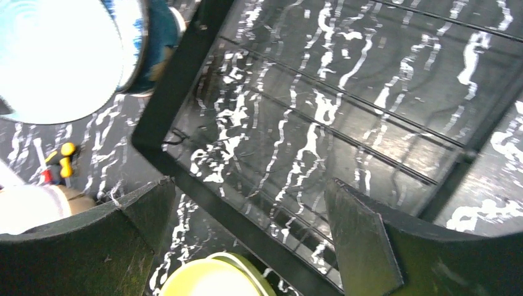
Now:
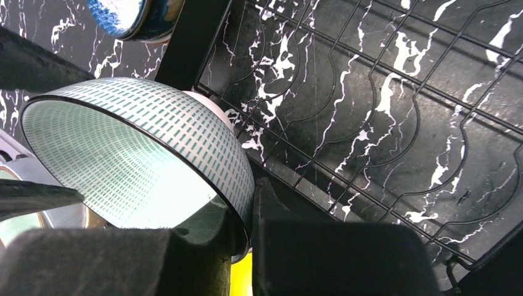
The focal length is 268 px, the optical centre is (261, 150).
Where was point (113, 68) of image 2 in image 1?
[113, 116]
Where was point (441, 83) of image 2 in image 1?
[348, 129]
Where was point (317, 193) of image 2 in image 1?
[263, 218]
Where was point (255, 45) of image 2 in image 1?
[220, 101]
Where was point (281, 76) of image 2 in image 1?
[238, 123]
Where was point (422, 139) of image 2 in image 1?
[339, 171]
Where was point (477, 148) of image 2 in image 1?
[377, 178]
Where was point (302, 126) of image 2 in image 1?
[252, 162]
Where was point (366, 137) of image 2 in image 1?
[299, 171]
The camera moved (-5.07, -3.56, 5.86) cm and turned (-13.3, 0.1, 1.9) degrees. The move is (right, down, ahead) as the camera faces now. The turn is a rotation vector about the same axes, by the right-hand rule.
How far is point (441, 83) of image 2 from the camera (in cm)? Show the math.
Same point in image 1: (348, 129)
Lens distortion: small
Without the rotation = (348, 129) rotated by (13.3, -0.1, -1.9) degrees = (350, 61)
Shift in x = 350 - 441 = -91 px
Pixels from centre = 350 - 261 = 89 px
Depth = (focal length * move right - pixels from centre * move ahead) / shift = (268 * (-5.07) - 89 * 5.86) / (-91) = (-1358.76 - 521.54) / (-91) = -1880.3 / (-91) = 20.7 cm
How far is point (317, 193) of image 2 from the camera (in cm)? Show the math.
Same point in image 1: (263, 218)
Lens distortion: small
Without the rotation = (263, 218) rotated by (13.3, -0.1, -1.9) degrees = (264, 154)
Shift in x = 264 - 317 = -53 px
Pixels from centre = 264 - 261 = 3 px
Depth = (focal length * move right - pixels from centre * move ahead) / shift = (268 * (-5.07) - 3 * 5.86) / (-53) = (-1358.76 - 17.58) / (-53) = -1376.34 / (-53) = 26.0 cm
